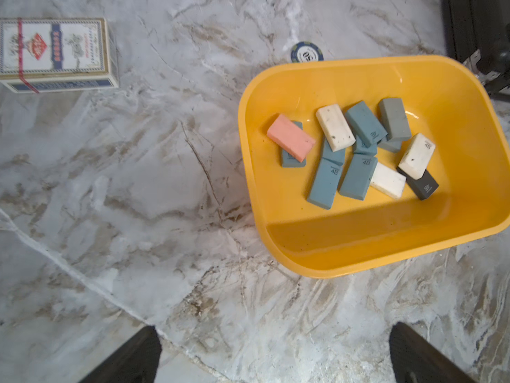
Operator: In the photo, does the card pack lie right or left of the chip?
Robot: Left
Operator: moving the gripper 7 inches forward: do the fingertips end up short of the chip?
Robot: Yes
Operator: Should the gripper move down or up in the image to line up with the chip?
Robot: Up
